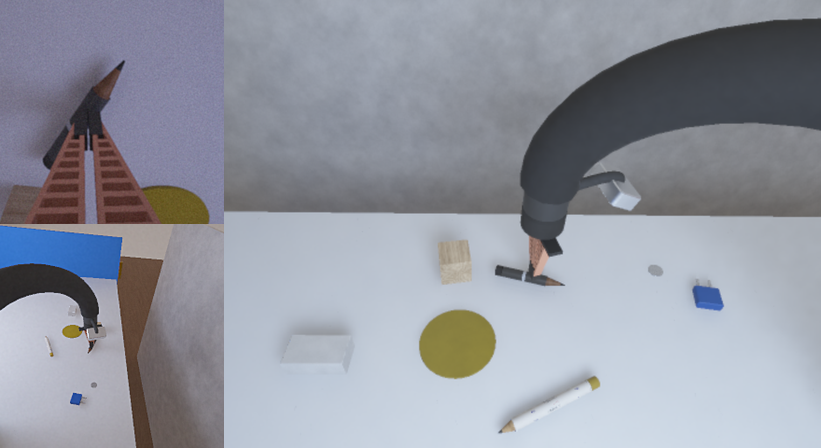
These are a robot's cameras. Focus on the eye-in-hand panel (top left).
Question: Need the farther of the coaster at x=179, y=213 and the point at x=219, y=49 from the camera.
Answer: the coaster at x=179, y=213

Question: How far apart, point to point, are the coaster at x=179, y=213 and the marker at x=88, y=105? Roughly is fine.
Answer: about 16 centimetres

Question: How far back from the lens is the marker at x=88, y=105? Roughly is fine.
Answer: about 17 centimetres

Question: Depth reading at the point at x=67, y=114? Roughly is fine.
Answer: about 19 centimetres

